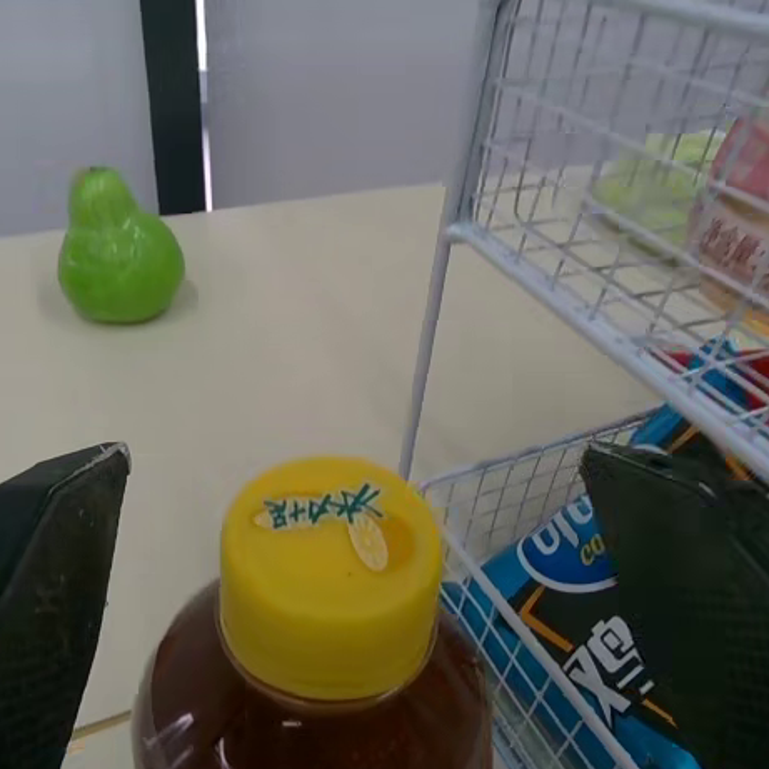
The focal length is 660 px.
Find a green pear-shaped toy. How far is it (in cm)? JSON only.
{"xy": [122, 259], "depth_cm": 37.3}
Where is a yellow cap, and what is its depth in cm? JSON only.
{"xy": [329, 541], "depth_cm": 7.9}
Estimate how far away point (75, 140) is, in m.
0.602
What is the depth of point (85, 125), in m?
0.598
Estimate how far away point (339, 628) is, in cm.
7.4
